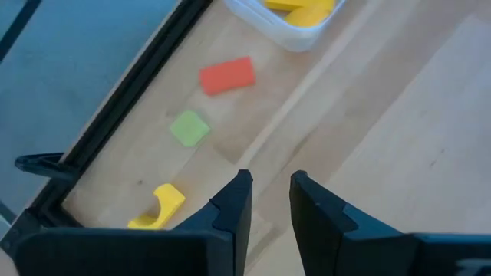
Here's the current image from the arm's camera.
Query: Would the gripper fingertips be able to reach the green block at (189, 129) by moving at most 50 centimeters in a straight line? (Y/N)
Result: Y
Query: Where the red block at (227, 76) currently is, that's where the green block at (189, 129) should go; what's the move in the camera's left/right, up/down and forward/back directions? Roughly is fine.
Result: 5 centimeters to the right; 6 centimeters up; 1 centimeter back
